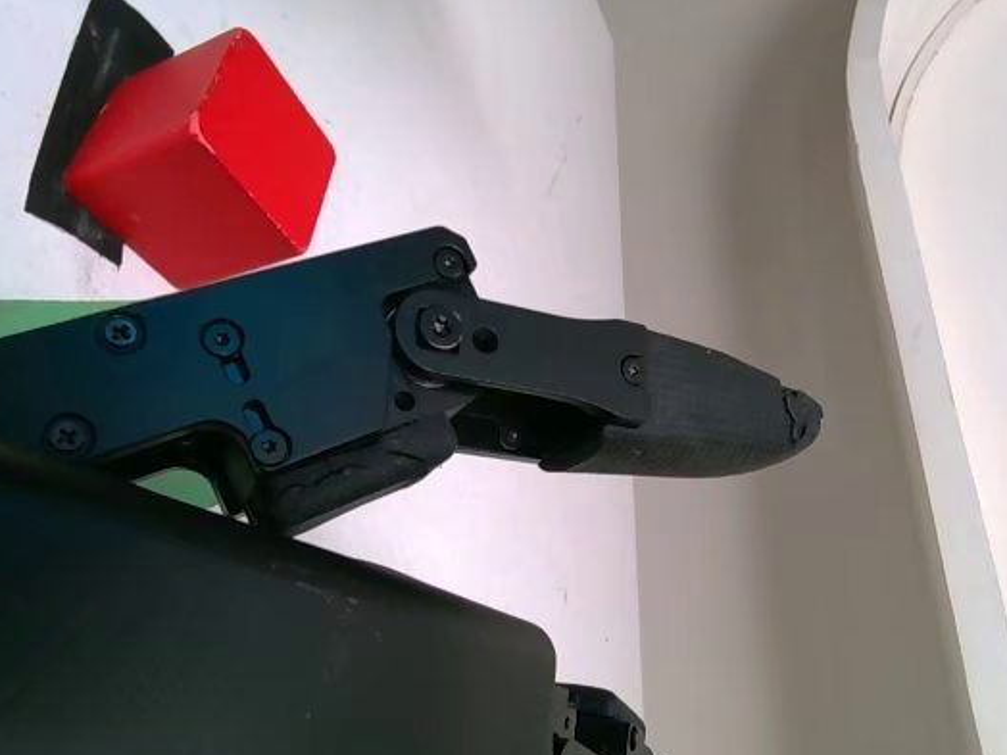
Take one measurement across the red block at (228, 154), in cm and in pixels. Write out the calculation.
Physical span ≈ 6.6 cm
Endpoints: (116, 235), (300, 104)
Span in the image = √((300 - 116)² + (235 - 104)²) = 226 px
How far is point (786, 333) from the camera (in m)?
0.818
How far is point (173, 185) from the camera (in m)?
0.199
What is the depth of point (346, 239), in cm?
33.2
